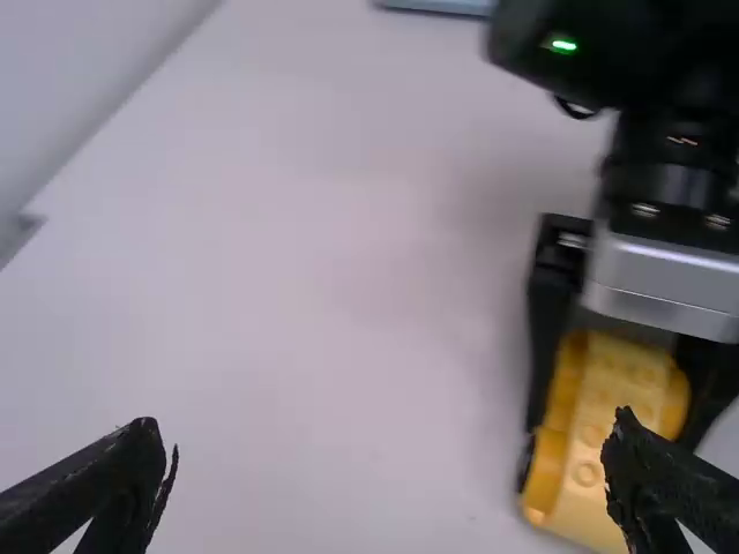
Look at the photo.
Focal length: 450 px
* **distant one of the spot at (223, 90), the spot at (487, 487):** the spot at (223, 90)
* **farther object (the spot at (276, 523) | the spot at (30, 31)):** the spot at (30, 31)
* **far object the spot at (599, 43) vs the spot at (606, 498):** the spot at (606, 498)
* **lens-to-spot at (485, 124) distance:** 342 mm
* **the spot at (30, 31) distance from the spot at (276, 523):** 441 mm
